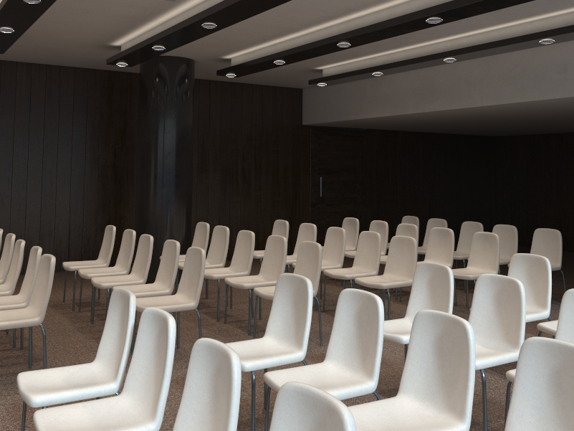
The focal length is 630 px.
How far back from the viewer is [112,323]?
3589 millimetres

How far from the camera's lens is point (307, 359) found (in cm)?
545

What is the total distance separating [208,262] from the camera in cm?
765

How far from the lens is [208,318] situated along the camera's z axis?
682 centimetres

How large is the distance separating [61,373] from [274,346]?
1.29 metres

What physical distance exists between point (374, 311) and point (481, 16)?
401cm

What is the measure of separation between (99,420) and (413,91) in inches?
297

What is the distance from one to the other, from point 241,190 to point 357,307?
7749 millimetres

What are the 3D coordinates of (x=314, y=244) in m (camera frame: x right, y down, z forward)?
(0.25, 0.27, 6.02)

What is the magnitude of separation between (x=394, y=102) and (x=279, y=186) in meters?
2.94

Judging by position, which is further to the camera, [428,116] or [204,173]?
[204,173]

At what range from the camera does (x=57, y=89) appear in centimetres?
937

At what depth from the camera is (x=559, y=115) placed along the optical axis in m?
9.56

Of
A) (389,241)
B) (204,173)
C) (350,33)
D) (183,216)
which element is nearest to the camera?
(350,33)

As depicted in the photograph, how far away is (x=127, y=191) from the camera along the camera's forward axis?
10109 millimetres

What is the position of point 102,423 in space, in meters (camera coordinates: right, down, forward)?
(-0.80, 0.89, 2.85)

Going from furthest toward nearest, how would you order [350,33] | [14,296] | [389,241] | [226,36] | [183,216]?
1. [389,241]
2. [183,216]
3. [226,36]
4. [350,33]
5. [14,296]

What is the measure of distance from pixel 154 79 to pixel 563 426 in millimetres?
7116

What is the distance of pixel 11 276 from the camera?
5871mm

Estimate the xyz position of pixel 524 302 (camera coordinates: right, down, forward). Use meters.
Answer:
(1.47, 0.53, 4.08)

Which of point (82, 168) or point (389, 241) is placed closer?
point (82, 168)

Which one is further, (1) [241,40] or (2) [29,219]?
(2) [29,219]

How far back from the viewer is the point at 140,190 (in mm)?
8719
